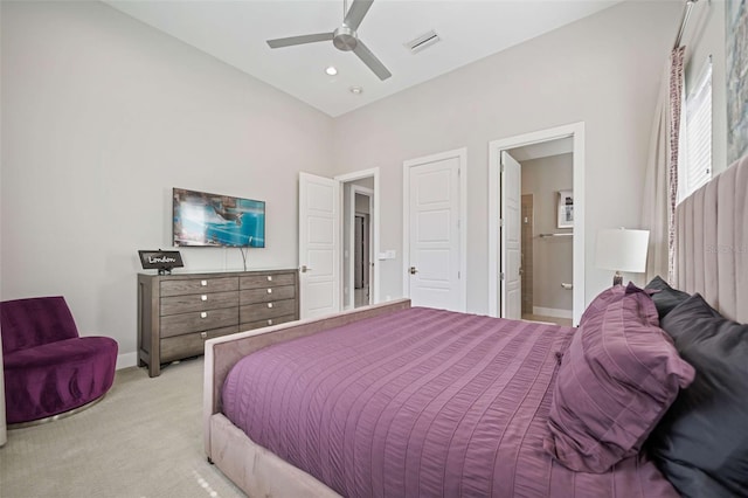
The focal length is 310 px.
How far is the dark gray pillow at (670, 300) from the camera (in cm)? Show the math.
Opposite edges: (659, 319), (689, 294)
Real size ≈ 17.3 cm
Apparent size = √((689 − 659)² + (319 − 294)²) = 39 px
Distance from the camera = focal length × real size ÷ apparent size = 310 × 17.3 ÷ 39 = 137.5 cm
